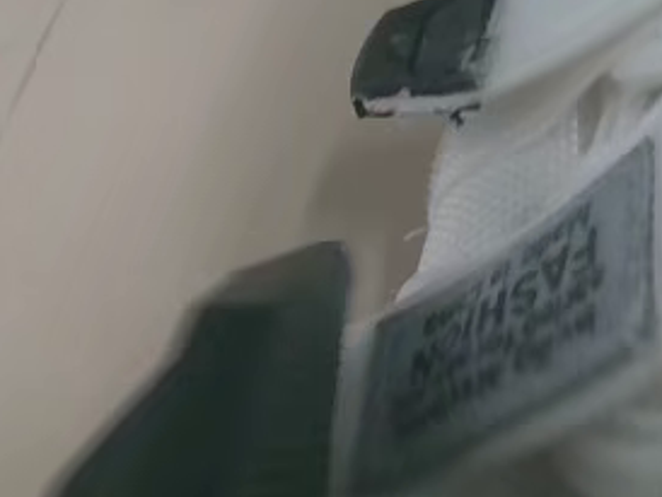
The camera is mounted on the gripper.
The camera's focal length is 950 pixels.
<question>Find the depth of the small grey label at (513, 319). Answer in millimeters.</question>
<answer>74</answer>
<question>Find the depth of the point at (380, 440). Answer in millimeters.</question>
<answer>82</answer>
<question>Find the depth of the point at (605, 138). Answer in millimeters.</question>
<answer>86</answer>
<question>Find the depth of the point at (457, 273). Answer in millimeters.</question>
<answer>91</answer>
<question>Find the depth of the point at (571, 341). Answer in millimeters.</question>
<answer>68</answer>
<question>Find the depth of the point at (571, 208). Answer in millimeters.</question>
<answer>78</answer>
